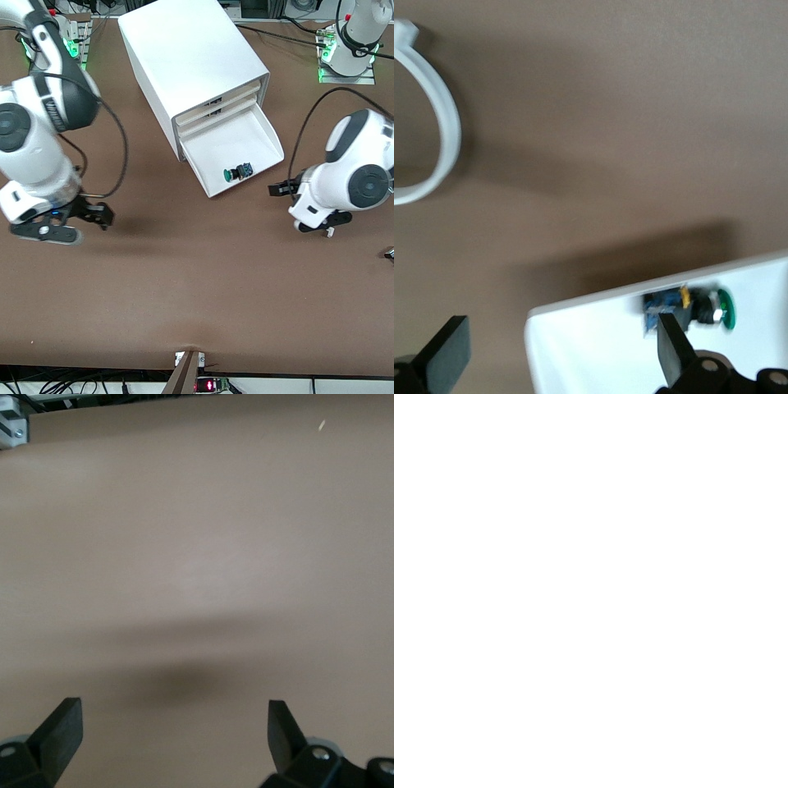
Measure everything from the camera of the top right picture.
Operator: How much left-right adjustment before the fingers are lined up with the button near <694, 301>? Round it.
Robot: 4 inches to the right
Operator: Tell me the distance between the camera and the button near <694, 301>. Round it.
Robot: 12 inches
